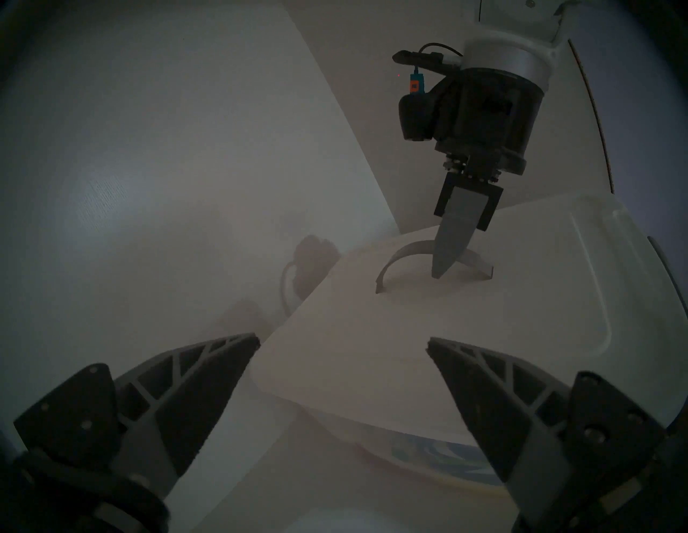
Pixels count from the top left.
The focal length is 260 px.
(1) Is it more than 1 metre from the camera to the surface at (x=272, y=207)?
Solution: nope
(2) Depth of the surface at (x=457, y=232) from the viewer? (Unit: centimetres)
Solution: 19 centimetres
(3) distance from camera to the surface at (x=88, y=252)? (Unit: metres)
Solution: 0.31 metres
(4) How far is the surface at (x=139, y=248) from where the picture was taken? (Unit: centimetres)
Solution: 36 centimetres
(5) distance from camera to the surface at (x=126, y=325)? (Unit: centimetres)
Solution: 34 centimetres
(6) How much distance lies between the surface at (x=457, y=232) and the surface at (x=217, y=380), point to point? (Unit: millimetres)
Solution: 178 millimetres
